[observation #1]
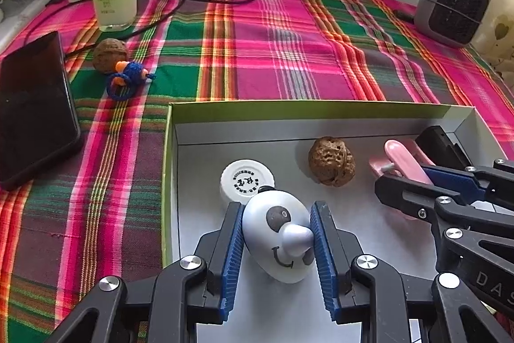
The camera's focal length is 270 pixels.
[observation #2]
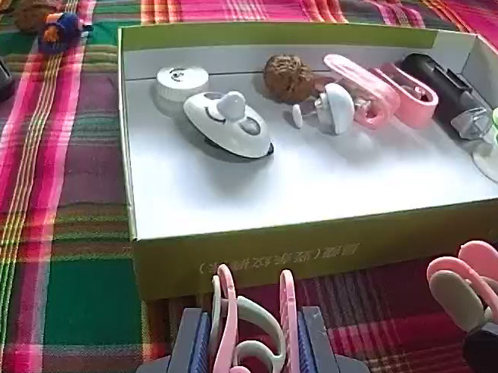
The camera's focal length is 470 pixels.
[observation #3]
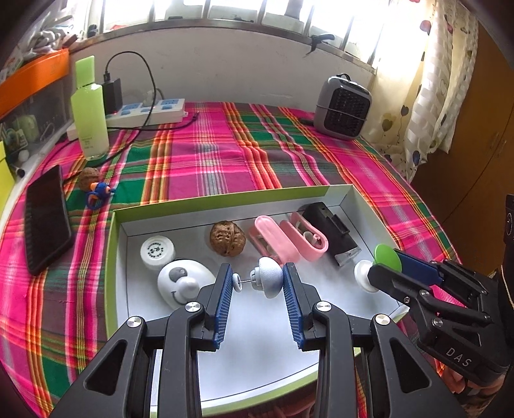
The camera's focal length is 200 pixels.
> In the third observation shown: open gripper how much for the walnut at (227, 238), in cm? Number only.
2.8
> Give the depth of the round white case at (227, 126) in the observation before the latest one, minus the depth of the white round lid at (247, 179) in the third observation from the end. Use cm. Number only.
6.8
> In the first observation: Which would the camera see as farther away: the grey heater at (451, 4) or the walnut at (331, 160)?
grey heater
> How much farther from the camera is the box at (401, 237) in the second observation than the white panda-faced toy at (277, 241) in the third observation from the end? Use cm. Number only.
6.6
